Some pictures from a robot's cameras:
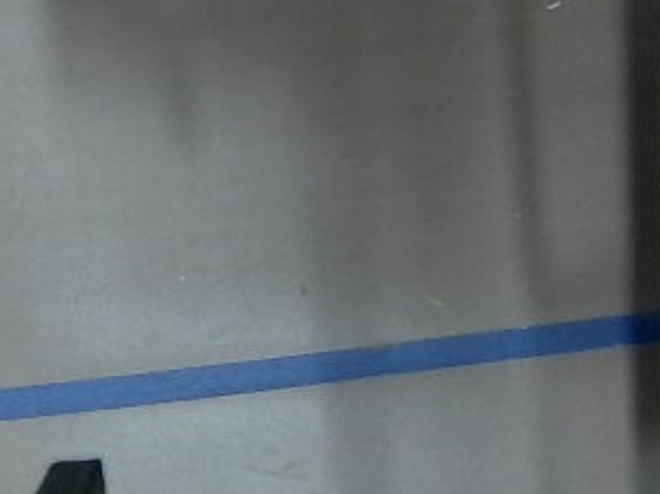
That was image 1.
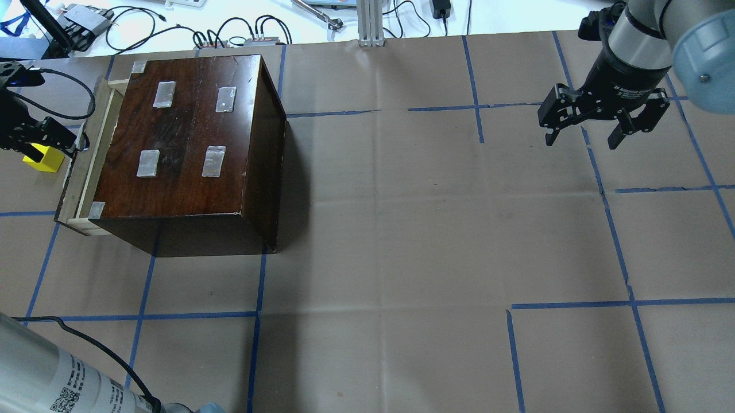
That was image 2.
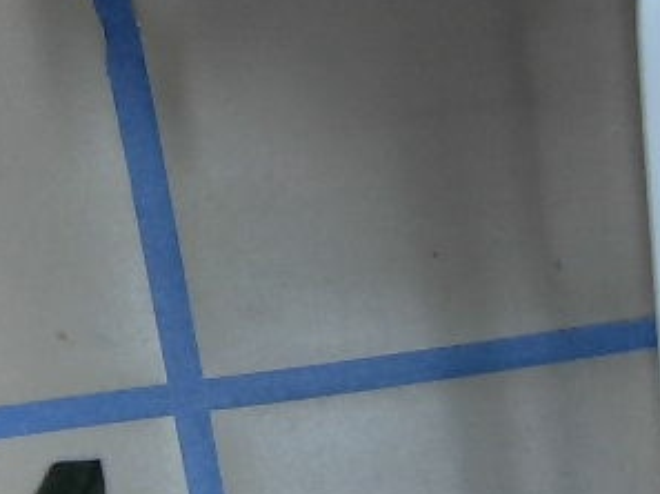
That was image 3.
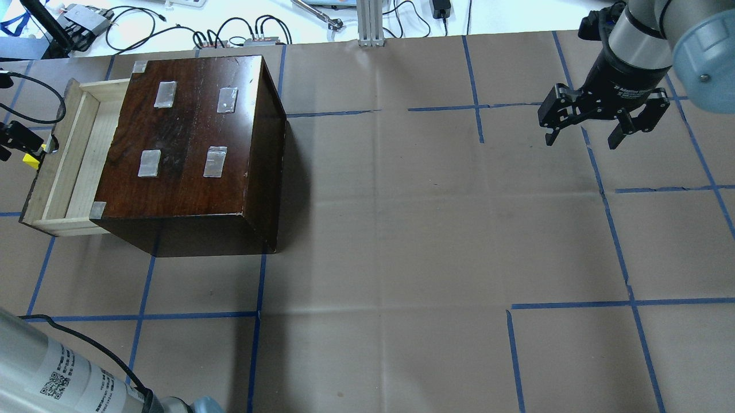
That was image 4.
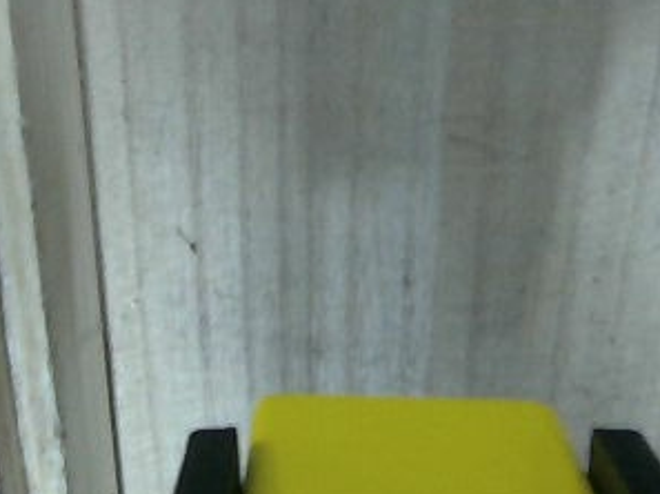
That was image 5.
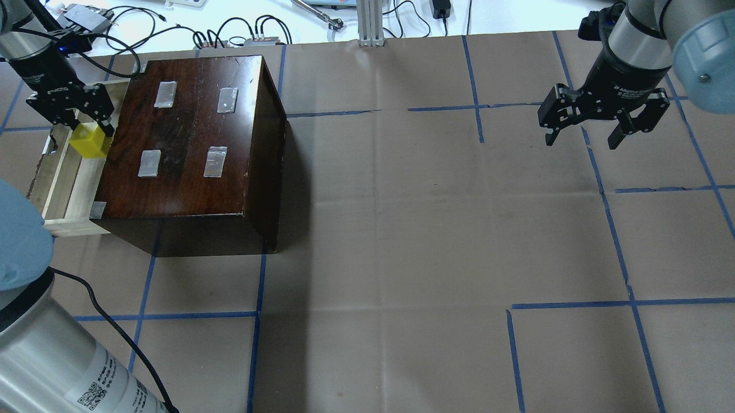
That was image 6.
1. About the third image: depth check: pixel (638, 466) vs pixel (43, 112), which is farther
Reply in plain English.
Looks like pixel (638, 466).
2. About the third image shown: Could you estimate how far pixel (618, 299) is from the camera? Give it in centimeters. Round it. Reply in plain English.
Around 29 cm.
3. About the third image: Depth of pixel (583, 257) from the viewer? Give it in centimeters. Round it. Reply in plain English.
Roughly 29 cm.
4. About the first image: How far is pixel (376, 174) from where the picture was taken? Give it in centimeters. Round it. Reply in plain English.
29 cm or so.
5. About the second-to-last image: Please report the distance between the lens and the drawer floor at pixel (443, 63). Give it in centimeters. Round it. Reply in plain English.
Looks like 21 cm.
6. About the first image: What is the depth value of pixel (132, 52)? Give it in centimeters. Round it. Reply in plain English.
27 cm, roughly.
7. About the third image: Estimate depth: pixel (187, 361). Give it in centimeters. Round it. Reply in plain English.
Roughly 29 cm from the viewpoint.
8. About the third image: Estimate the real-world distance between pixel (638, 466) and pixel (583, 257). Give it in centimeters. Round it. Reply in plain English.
My estimate is 7 cm.
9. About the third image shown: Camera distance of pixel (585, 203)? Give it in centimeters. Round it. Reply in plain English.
I'd estimate 28 cm.
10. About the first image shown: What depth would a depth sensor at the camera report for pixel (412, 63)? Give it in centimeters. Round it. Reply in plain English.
Roughly 28 cm from the viewpoint.
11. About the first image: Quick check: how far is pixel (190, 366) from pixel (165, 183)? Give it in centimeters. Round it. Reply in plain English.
6 cm or so.
